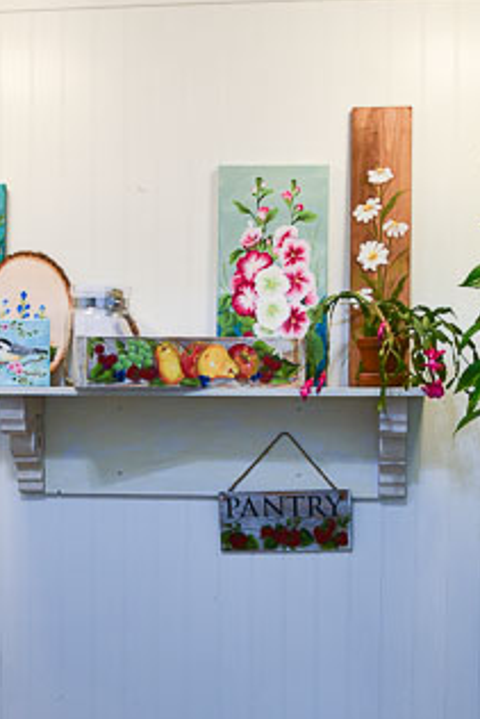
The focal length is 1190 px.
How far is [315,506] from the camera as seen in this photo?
3.02 metres

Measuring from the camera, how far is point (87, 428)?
3123mm

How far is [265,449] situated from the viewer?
306cm

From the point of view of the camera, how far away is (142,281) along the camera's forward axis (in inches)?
123

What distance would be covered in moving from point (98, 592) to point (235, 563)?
1.23 feet

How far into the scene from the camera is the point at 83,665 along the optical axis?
3.10m

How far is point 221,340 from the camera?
2.84m

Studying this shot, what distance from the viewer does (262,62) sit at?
312 cm

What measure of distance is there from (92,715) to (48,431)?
76 centimetres

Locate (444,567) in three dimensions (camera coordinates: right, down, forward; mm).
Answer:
(519, 528, 2995)

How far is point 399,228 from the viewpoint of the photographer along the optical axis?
299 cm

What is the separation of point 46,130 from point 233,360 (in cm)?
85

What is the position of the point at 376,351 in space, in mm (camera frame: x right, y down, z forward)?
(331, -17, 2911)

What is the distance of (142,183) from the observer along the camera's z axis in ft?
10.3

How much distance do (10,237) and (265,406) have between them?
808 millimetres

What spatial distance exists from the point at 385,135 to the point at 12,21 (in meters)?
1.03

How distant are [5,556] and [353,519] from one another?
930mm

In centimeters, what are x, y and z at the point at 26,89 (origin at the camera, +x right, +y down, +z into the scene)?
(-56, -70, 320)
